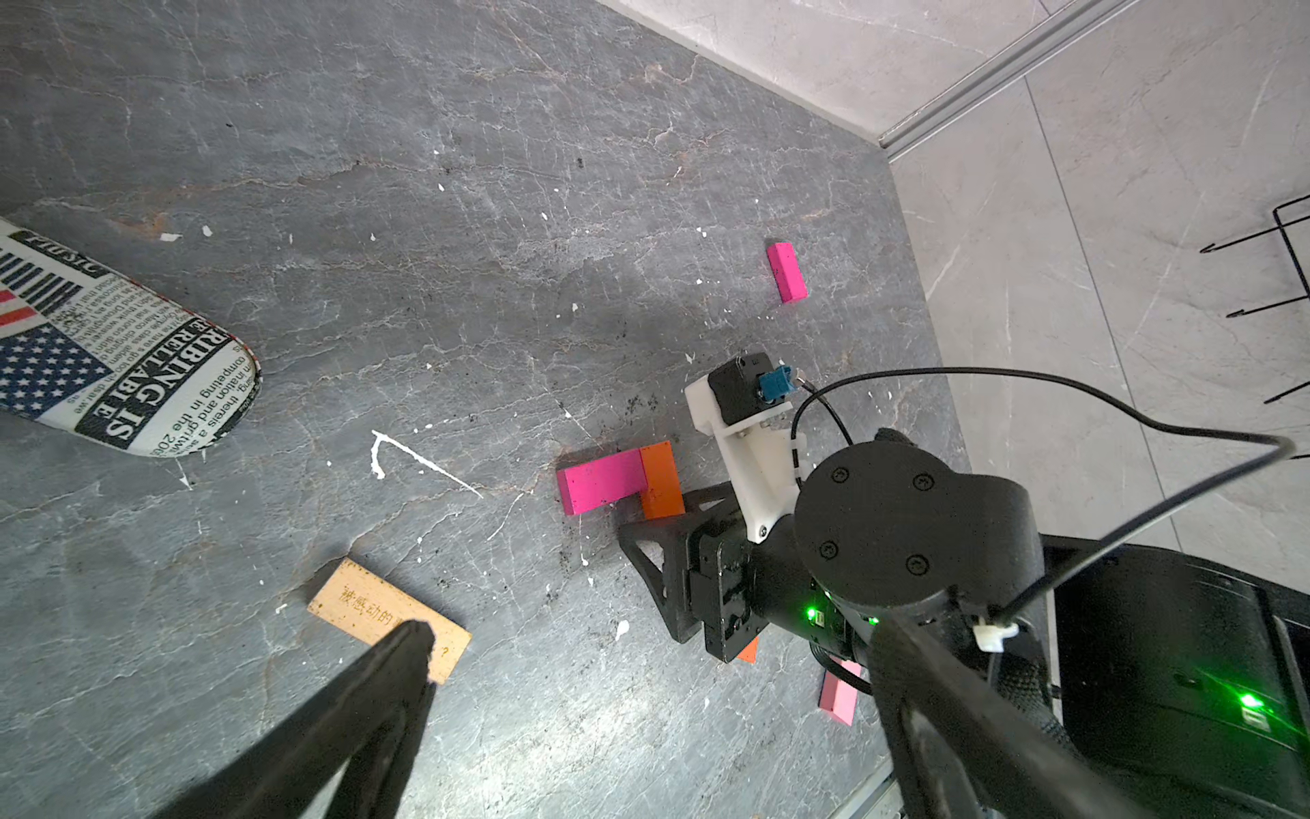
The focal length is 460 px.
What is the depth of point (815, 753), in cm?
38.5
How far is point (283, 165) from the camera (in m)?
0.26
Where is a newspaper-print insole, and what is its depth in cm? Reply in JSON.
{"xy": [125, 370], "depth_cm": 18.1}
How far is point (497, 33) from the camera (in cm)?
35.7
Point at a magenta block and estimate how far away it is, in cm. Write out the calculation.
Pixel: (598, 482)
Endpoints: (560, 494), (643, 470)
Size in the image = sqrt((643 - 560)^2 + (494 - 470)^2) = 86 px
True size: about 6.2 cm
Depth = focal length * true size / size in the image = 460 * 6.2 / 86 = 33.2 cm
